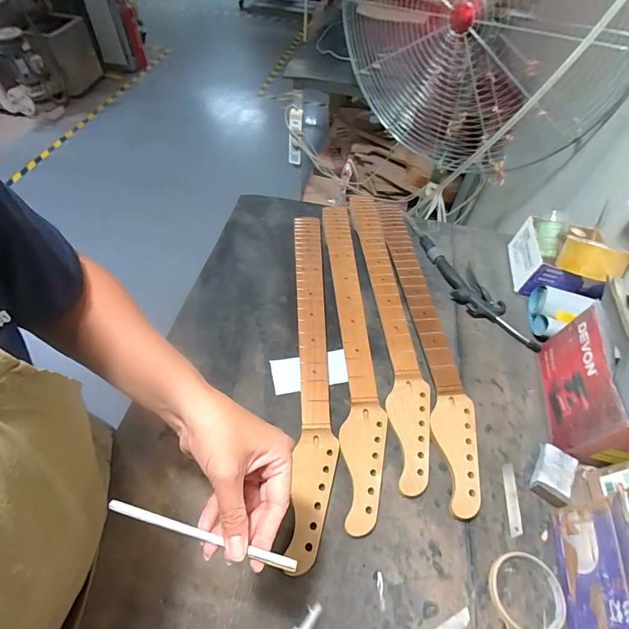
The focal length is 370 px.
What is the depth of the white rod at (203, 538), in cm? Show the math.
Edges: (108, 504), (296, 568)
True size ≈ 15.7 cm
Apparent size = √((296 − 108)² + (568 − 504)²) = 199 px
Distance = focal length × true size ÷ apparent size = 370 × 15.7 ÷ 199 = 29.2 cm
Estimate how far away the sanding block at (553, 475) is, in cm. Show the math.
Edges: (561, 450), (546, 502)
True size ≈ 7.8 cm
Apparent size = √((561 − 546)² + (502 − 450)²) = 54 px
Distance = focal length × true size ÷ apparent size = 370 × 7.8 ÷ 54 = 53.4 cm
